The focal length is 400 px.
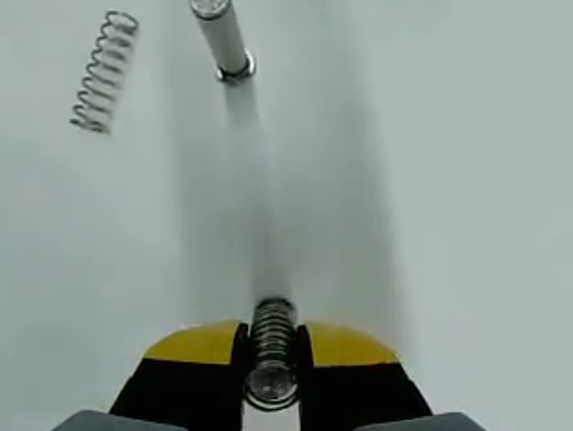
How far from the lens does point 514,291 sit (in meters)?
0.155

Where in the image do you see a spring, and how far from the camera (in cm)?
(271, 355), 11.1 cm

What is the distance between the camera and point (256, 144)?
0.504 ft

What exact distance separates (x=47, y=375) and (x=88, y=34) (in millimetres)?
165

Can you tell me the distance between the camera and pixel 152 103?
0.153 m

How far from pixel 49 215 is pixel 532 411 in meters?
0.252

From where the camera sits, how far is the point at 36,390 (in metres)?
0.155

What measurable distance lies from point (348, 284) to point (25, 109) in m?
0.165

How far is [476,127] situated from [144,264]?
0.495 feet

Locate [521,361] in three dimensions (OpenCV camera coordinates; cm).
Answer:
(11.1, 7.3, 15.6)

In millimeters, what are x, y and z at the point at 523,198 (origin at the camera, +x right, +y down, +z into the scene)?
(106, -4, 155)

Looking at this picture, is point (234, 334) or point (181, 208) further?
point (181, 208)

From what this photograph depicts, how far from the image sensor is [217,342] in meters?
0.096

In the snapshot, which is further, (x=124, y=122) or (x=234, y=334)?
(x=124, y=122)

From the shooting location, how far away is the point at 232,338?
0.323 ft

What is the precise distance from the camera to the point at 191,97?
153 millimetres

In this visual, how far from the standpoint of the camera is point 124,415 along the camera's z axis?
6.7 cm
